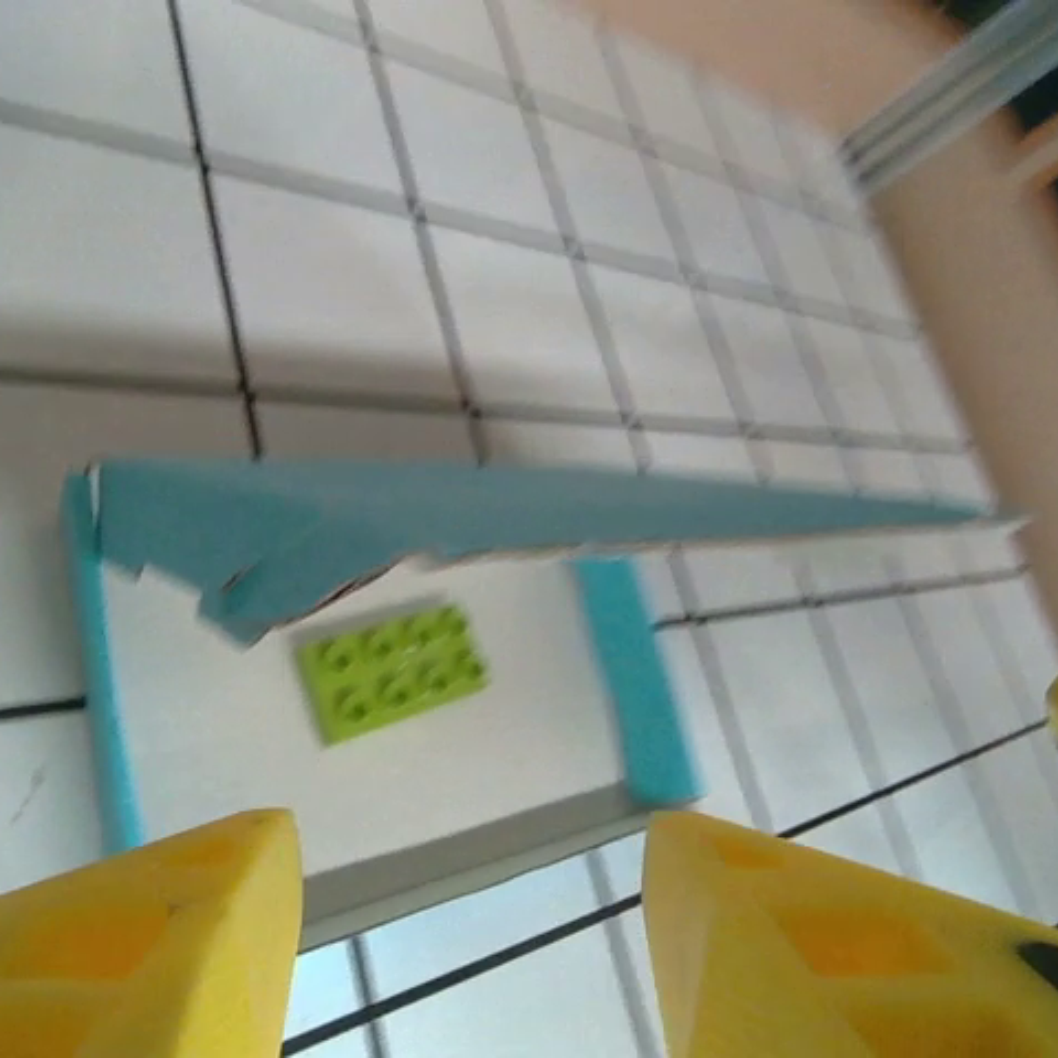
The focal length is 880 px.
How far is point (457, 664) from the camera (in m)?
0.302
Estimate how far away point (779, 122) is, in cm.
68.9
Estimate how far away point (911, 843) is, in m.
0.433
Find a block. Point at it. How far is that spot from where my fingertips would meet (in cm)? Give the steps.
Where the fingertips would meet: pixel (469, 851), depth ≈ 9.4 cm
Block: pixel (369, 677), depth ≈ 28.1 cm
Ahead = object depth - fingertip depth = 28.1 - 9.4 = 18.7 cm
Right of the fingertips ≈ -3.0 cm
Down from the fingertips ≈ 1.2 cm
Total distance = sqrt(ahead^2 + right^2 + down^2) = sqrt(18.7^2 + (-3.0)^2 + 1.2^2) = 19.0 cm
